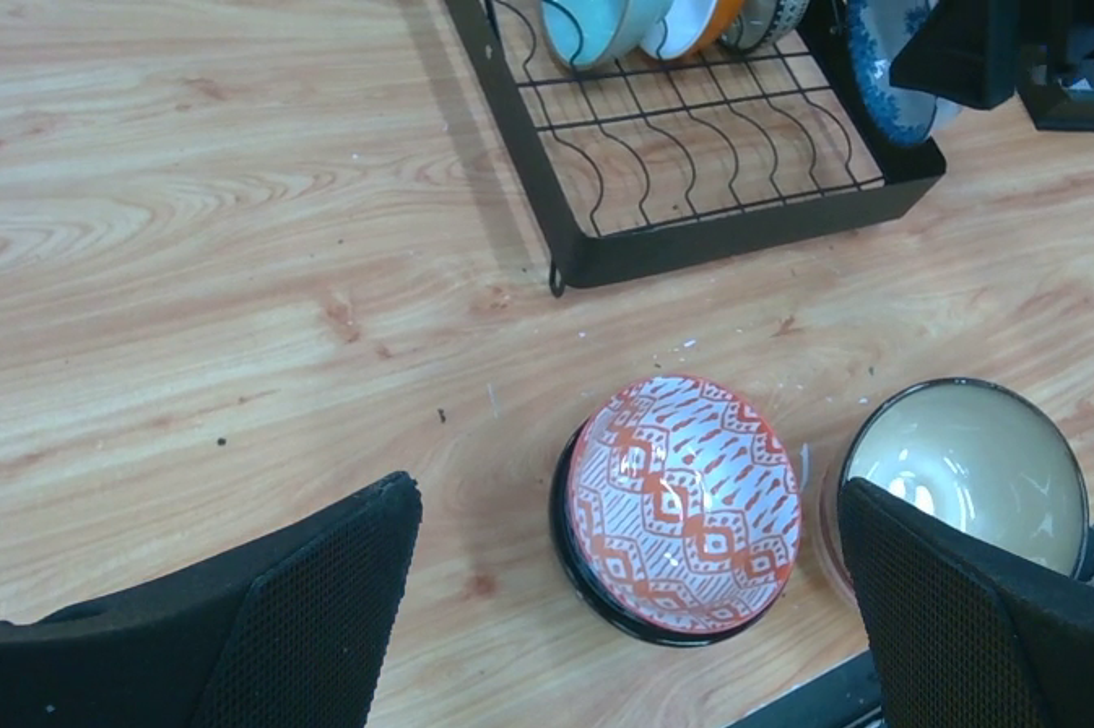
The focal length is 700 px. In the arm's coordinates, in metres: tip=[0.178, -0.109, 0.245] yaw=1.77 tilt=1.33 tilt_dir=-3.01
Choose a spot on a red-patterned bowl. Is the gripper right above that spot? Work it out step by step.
Red-patterned bowl: at (681, 491)
Going straight down, the gripper lands at: (512, 629)
Gap right in the picture ≈ 0.078 m
Gap up in the picture ≈ 0.068 m
Picture right, in the arm's axes = (cos(yaw), sin(yaw)) = (cos(1.77), sin(1.77)) = (-0.198, 0.980)
Picture up, in the arm's axes = (-sin(yaw), cos(yaw)) = (-0.980, -0.198)
Move = gap right × picture right + gap up × picture up = 0.078 × (-0.198, 0.980) + 0.068 × (-0.980, -0.198) = (-0.082, 0.063) m
Target = tip + move = (0.178, -0.109) + (-0.082, 0.063) = (0.096, -0.046) m
Distance to move = √((-0.082)² + 0.063²) = 0.103 m
Lined up (within 0.02 m)? 0.103 ≥ 0.02, so no
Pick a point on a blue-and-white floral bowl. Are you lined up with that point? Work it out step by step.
Blue-and-white floral bowl: at (907, 112)
Going straight down, the gripper lands at: (512, 629)
Gap right in the picture ≈ 0.199 m
Gap up in the picture ≈ 0.293 m
Picture right, in the arm's axes = (cos(yaw), sin(yaw)) = (cos(1.77), sin(1.77)) = (-0.198, 0.980)
Picture up, in the arm's axes = (-sin(yaw), cos(yaw)) = (-0.980, -0.198)
Move = gap right × picture right + gap up × picture up = 0.199 × (-0.198, 0.980) + 0.293 × (-0.980, -0.198) = (-0.327, 0.137) m
Target = tip + move = (0.178, -0.109) + (-0.327, 0.137) = (-0.149, 0.028) m
Distance to move = √((-0.327)² + 0.137²) = 0.355 m
Lined up (within 0.02 m)? 0.355 ≥ 0.02, so no
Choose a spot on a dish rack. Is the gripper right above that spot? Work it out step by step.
Dish rack: at (706, 158)
Going straight down, the gripper lands at: (512, 629)
Gap right in the picture ≈ 0.111 m
Gap up in the picture ≈ 0.338 m
Picture right, in the arm's axes = (cos(yaw), sin(yaw)) = (cos(1.77), sin(1.77)) = (-0.198, 0.980)
Picture up, in the arm's axes = (-sin(yaw), cos(yaw)) = (-0.980, -0.198)
Move = gap right × picture right + gap up × picture up = 0.111 × (-0.198, 0.980) + 0.338 × (-0.980, -0.198) = (-0.353, 0.042) m
Target = tip + move = (0.178, -0.109) + (-0.353, 0.042) = (-0.175, -0.067) m
Distance to move = √((-0.353)² + 0.042²) = 0.355 m
Lined up (within 0.02 m)? 0.355 ≥ 0.02, so no
